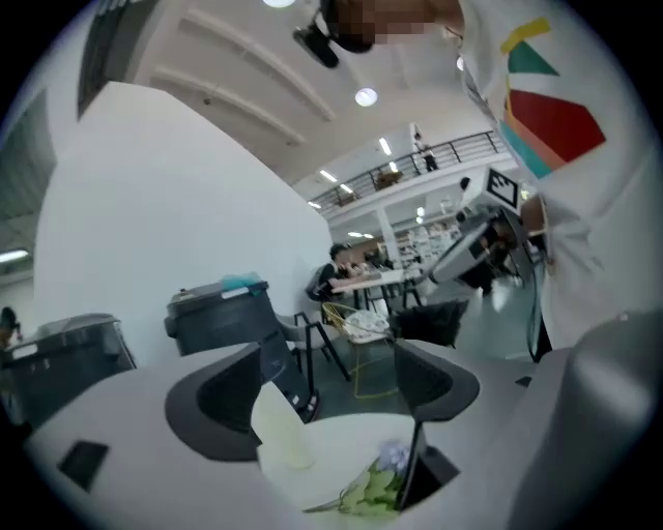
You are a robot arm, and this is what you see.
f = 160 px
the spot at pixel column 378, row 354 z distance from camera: 1.471 meters
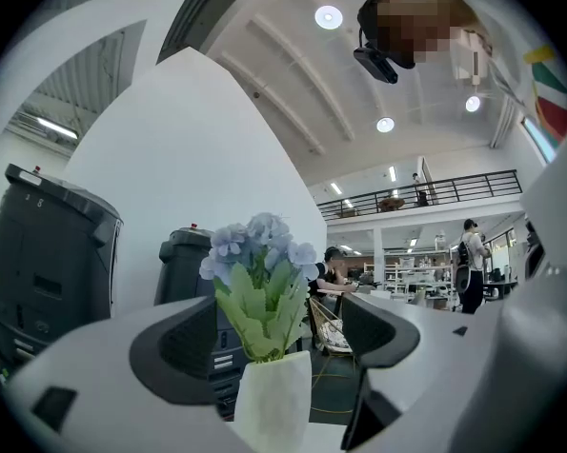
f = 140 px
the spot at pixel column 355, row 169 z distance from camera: 5.745 meters
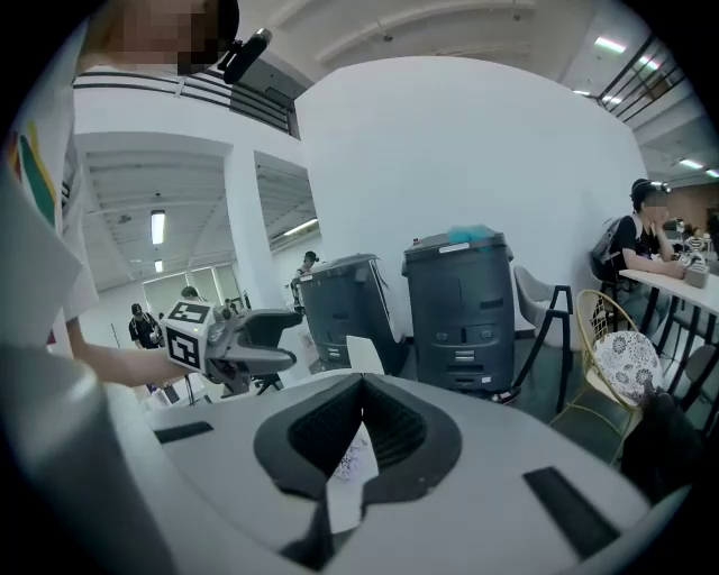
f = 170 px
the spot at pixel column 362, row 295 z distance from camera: 1.133 meters
